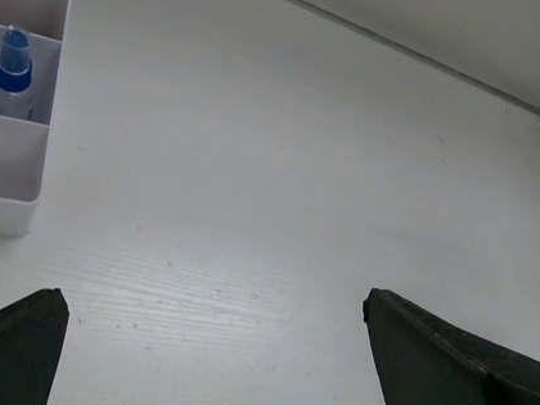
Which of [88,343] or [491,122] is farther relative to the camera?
[491,122]

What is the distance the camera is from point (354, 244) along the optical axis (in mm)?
536

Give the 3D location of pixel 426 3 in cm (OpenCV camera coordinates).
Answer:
(19.9, -25.4, 68.1)

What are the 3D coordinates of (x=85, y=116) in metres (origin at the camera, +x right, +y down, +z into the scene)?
(-0.161, -0.075, 0.436)

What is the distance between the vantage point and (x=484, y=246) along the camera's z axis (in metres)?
0.65

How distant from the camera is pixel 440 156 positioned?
669mm

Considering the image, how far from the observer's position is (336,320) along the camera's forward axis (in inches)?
19.16

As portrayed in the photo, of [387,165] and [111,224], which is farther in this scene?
[387,165]

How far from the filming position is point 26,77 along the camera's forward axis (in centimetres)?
31.1

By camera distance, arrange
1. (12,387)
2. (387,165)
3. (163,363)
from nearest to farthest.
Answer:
1. (12,387)
2. (163,363)
3. (387,165)

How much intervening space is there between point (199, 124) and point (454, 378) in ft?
1.41

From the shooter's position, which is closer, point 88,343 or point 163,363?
point 88,343

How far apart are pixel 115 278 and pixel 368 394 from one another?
0.862ft

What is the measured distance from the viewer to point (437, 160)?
0.66 metres

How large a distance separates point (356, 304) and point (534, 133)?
48.8 cm

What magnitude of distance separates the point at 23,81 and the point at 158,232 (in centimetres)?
16.6

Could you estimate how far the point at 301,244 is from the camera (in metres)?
0.50

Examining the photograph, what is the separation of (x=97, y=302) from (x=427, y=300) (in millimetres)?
359

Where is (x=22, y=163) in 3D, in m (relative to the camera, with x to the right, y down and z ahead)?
(-0.176, -0.028, 0.349)

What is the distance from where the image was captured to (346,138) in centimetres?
59.2

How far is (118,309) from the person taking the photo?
15.18 inches

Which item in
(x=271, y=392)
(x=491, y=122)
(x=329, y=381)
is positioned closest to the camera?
(x=271, y=392)

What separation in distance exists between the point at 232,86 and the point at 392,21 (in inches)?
11.57
